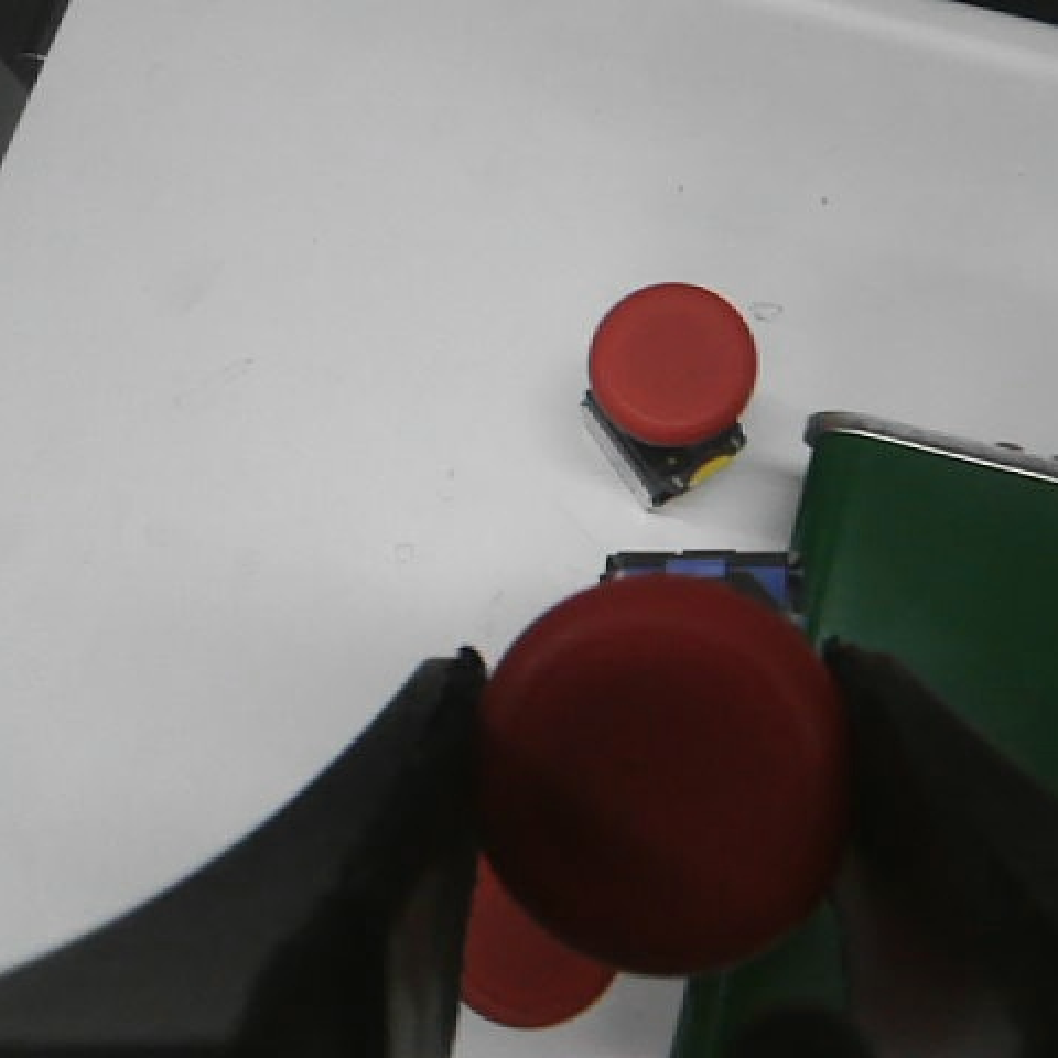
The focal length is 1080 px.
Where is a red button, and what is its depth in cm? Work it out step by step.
Location: (671, 351)
Edges: (589, 365), (754, 365)
Size in the image = 754 - 589 = 165 px
Actual size: about 3.7 cm
Depth = focal length * actual size / size in the image = 1080 * 3.7 / 165 = 24.2 cm
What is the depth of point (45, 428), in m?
0.307
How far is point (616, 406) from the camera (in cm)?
24.1
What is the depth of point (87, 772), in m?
0.288
